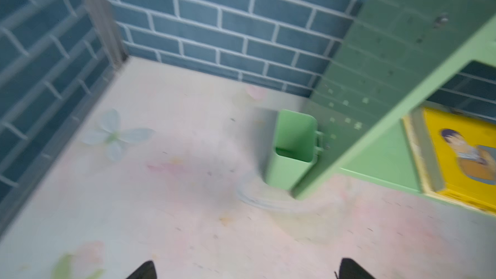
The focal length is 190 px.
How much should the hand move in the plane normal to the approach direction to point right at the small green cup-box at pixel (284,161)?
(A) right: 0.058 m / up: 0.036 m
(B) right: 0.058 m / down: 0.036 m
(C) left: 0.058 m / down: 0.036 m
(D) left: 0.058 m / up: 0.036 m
(B) right: 0.058 m / down: 0.036 m
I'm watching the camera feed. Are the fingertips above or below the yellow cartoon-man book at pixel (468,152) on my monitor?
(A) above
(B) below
(B) below
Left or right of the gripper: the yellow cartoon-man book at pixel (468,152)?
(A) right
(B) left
(A) right
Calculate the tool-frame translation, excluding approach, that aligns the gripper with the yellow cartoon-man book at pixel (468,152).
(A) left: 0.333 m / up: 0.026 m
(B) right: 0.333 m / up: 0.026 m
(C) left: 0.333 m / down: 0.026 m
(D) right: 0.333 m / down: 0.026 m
(D) right: 0.333 m / down: 0.026 m
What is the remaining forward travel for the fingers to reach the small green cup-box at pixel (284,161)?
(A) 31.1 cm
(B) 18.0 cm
(B) 18.0 cm
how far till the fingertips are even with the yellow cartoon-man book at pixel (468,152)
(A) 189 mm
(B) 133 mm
(A) 189 mm
